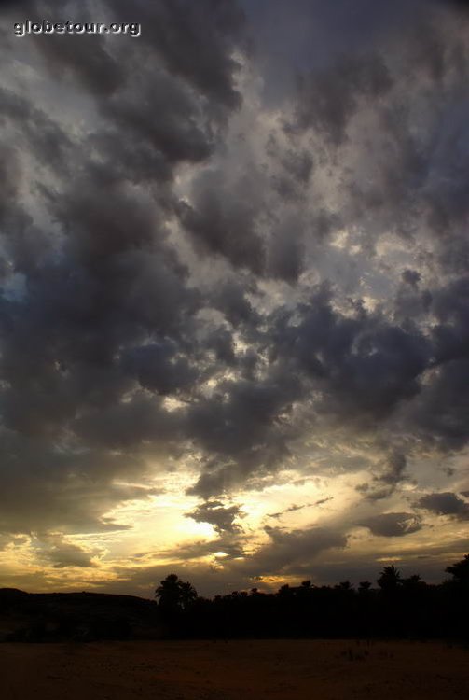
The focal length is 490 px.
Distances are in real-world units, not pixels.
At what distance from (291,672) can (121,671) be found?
452 inches

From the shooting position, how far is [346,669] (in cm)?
3136

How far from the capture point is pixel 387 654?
118ft

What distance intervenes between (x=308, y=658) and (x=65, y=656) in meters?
20.1

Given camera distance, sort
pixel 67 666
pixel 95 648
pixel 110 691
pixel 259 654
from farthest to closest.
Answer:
pixel 95 648
pixel 259 654
pixel 67 666
pixel 110 691

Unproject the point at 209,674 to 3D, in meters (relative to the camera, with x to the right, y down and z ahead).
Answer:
(-1.77, 22.74, 34.28)

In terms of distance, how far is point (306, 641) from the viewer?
5281cm

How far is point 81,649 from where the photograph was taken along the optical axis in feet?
169

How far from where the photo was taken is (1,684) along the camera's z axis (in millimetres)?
23547

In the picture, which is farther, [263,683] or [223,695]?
[263,683]

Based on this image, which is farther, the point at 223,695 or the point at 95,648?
the point at 95,648

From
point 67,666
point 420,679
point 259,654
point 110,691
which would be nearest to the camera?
point 110,691

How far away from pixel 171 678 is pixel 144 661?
13753 millimetres

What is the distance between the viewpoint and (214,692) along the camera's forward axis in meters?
24.6

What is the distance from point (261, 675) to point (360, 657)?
729 centimetres

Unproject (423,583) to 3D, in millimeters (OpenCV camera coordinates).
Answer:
(26254, 32398, 67750)

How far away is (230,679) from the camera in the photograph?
31.0 meters

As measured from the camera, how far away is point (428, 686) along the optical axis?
24875 mm

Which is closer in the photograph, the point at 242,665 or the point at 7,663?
the point at 7,663

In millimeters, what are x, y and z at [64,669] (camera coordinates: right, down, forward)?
(-10776, 20279, 31016)

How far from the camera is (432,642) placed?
46.8 meters

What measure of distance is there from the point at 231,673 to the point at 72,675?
12258 mm

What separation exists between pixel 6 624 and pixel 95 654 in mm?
41180
